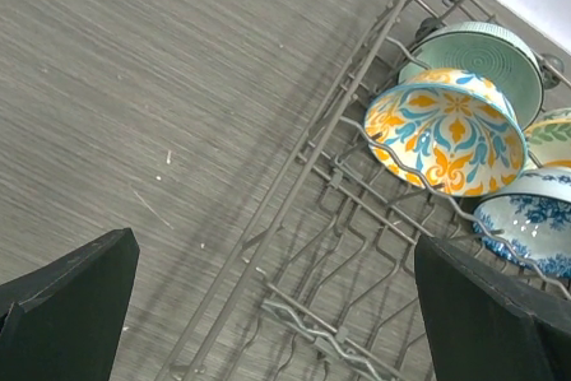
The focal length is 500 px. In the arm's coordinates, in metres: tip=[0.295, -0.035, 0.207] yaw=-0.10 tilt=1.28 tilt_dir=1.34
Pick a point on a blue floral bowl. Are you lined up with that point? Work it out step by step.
Blue floral bowl: pixel (560, 219)
Going straight down, the gripper lands at: (152, 314)
Gap right in the picture ≈ 0.329 m
Gap up in the picture ≈ 0.092 m
Picture right, in the arm's axes = (cos(yaw), sin(yaw)) = (cos(-0.10), sin(-0.10)) = (0.995, -0.100)
Picture up, in the arm's axes = (-sin(yaw), cos(yaw)) = (0.100, 0.995)
Move = gap right · picture right + gap up · picture up = 0.329 · (0.995, -0.100) + 0.092 · (0.100, 0.995) = (0.337, 0.059) m
New position = tip + move = (0.295, -0.035) + (0.337, 0.059) = (0.632, 0.024) m
Distance to move = √(0.337² + 0.059²) = 0.342 m
Lined up (within 0.02 m)? 0.342 ≥ 0.02, so no
